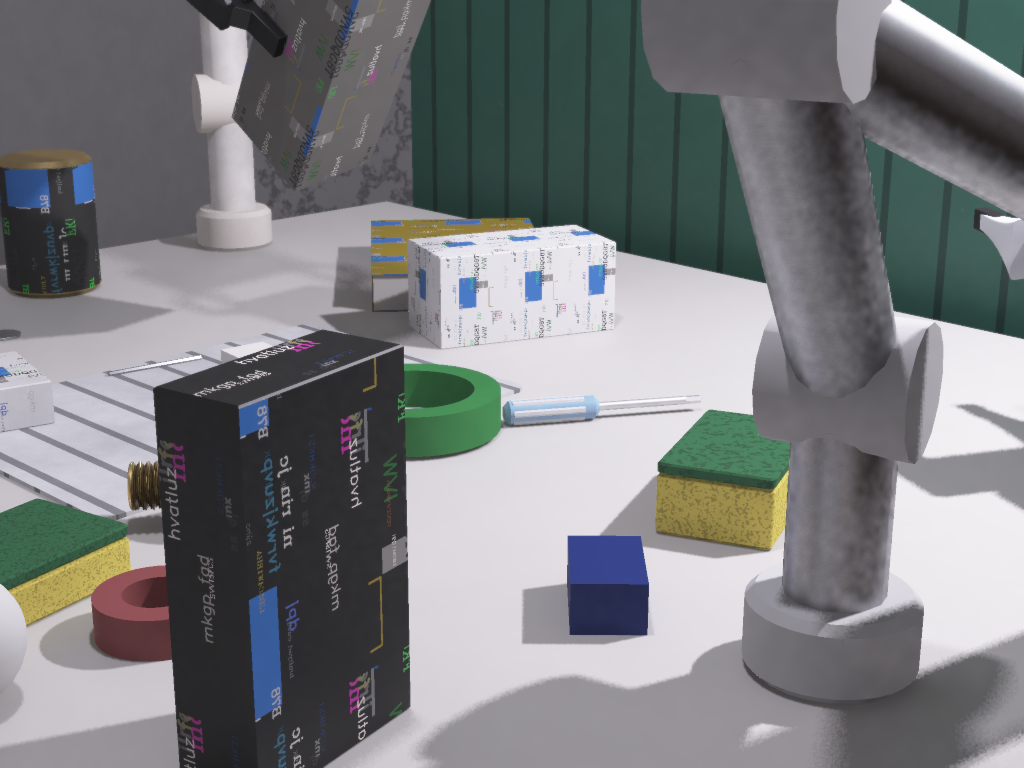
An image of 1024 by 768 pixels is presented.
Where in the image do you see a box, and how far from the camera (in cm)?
(286, 551), 54.0 cm

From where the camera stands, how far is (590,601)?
2.231 feet

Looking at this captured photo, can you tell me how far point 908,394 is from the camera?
583 millimetres

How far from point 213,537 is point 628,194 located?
3.222 feet

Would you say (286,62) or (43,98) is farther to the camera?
(43,98)

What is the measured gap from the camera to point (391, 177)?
15.105 ft

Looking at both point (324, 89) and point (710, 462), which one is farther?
point (324, 89)

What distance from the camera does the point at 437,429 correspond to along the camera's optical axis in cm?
89.1

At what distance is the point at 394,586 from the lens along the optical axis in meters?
0.60

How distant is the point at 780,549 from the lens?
77.5cm

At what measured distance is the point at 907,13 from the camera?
0.49 metres

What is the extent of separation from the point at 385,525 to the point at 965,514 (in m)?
0.37

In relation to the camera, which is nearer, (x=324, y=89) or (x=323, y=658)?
(x=323, y=658)

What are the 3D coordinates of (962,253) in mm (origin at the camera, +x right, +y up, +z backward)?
(353, 102, -1217)

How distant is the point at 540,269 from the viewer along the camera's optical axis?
112.7cm

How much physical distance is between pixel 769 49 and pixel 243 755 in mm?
301

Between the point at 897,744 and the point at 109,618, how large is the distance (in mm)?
327

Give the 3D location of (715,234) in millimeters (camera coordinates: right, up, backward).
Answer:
(183, 134, -1394)
